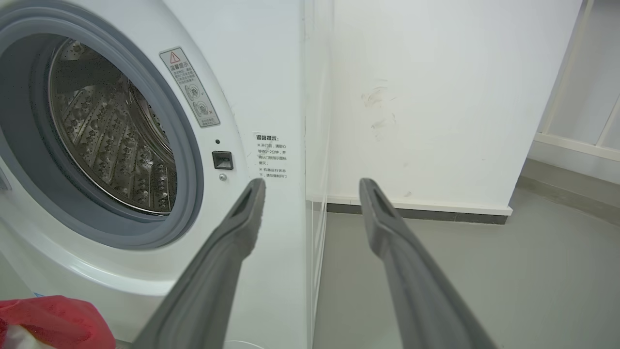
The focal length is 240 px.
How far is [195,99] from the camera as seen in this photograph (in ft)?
0.82

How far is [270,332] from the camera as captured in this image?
395 millimetres

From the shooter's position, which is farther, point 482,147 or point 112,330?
point 482,147

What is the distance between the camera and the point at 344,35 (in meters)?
0.72

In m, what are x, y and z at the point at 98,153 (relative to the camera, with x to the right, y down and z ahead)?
(-0.519, -0.046, 0.572)

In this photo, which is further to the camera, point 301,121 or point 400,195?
point 400,195

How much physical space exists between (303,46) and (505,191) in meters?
0.95

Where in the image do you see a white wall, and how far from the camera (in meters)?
(436, 97), 0.741 meters

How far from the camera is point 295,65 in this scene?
0.20m

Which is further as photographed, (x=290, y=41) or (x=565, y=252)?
(x=565, y=252)

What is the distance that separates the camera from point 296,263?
310 mm

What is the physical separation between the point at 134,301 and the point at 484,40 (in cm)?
103.5

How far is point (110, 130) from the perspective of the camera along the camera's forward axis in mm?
608

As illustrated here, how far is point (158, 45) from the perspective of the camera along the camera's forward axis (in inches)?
9.10

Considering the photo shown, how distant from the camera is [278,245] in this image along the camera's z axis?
11.79 inches

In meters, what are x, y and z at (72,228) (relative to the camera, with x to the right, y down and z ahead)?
(-0.393, 0.092, 0.379)

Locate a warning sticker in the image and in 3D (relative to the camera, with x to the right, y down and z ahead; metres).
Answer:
(190, 87), at (-0.123, -0.089, 0.246)

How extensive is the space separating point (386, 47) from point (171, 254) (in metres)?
0.76

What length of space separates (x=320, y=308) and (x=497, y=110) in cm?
78.3
